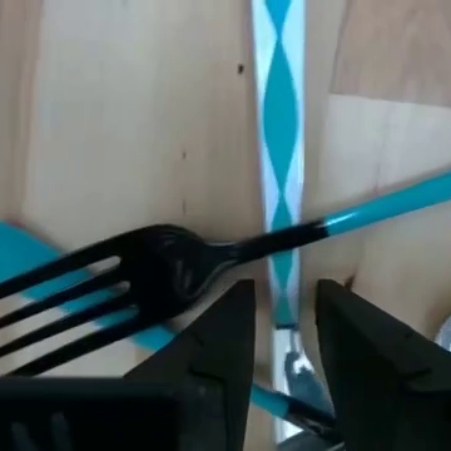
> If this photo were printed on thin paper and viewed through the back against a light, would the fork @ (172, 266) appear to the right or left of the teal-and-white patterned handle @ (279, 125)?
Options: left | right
right
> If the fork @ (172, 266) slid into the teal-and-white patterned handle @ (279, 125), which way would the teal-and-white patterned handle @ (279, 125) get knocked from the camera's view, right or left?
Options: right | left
right
